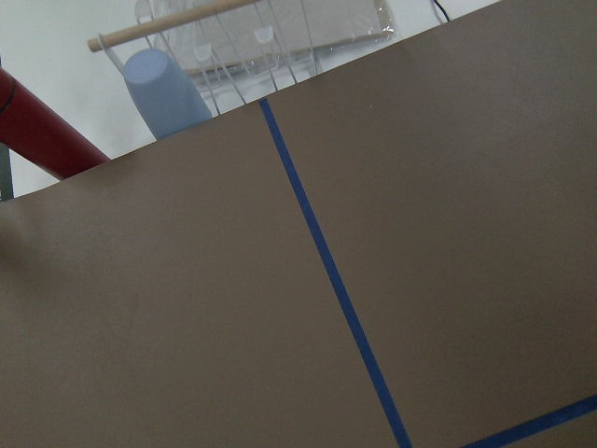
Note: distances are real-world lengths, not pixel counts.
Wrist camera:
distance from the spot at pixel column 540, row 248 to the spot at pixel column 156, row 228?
37.5 cm
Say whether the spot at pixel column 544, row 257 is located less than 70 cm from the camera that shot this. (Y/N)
Y
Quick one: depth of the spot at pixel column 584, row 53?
44.7 cm
